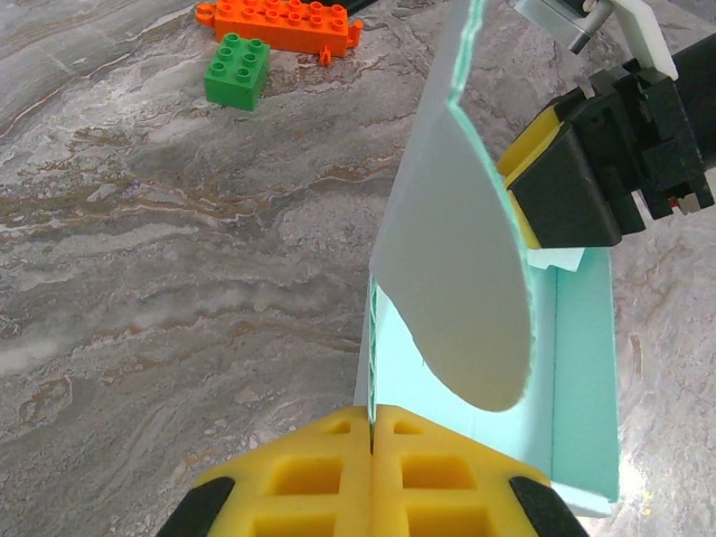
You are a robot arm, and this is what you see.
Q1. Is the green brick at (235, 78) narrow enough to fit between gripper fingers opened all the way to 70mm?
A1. Yes.

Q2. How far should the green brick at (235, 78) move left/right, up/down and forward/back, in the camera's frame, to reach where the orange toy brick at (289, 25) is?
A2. 28mm right, then 56mm up, then 38mm forward.

